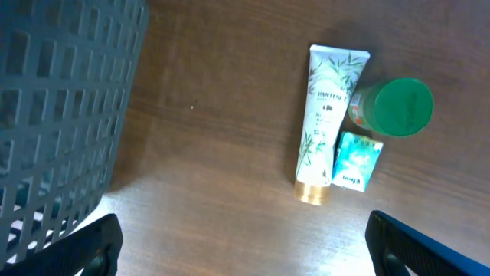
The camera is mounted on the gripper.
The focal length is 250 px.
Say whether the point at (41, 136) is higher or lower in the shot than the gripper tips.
higher
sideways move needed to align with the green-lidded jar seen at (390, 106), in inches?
6.3 inches to the right
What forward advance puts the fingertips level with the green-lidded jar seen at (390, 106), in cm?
roughly 19.1 centimetres
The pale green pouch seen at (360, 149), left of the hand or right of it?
right
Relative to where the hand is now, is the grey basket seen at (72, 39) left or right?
left
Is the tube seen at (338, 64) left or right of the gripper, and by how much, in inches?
4.8 inches to the right
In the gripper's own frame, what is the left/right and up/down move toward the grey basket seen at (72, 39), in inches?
5.4 inches to the left and 2.2 inches up
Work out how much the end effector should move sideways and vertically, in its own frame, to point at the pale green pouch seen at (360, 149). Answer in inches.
6.1 inches to the right and 3.5 inches down
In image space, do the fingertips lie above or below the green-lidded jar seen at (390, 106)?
below
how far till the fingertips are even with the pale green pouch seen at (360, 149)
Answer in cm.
roughly 22.4 centimetres
